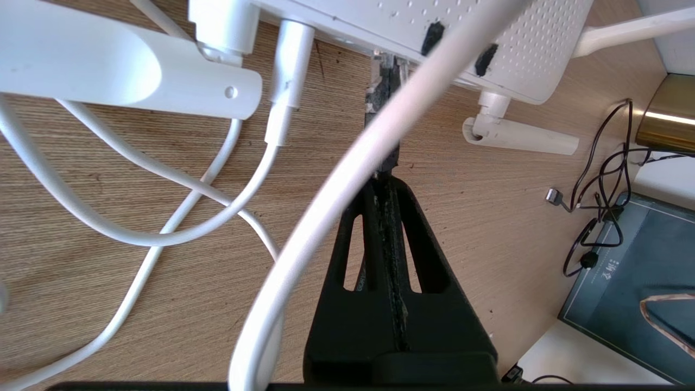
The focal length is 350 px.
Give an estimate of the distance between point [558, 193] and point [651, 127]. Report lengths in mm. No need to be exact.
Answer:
~312 millimeters.
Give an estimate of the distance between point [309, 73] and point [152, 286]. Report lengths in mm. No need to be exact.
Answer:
~93 millimeters.
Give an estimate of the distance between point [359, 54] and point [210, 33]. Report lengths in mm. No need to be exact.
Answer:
~73 millimeters.
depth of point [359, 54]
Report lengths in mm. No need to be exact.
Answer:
~139 millimeters.
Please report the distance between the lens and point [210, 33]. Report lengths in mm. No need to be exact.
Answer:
~79 millimeters.
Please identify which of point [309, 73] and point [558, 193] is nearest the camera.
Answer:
Point [309, 73].
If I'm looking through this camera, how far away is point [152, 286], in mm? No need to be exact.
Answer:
~117 millimeters.
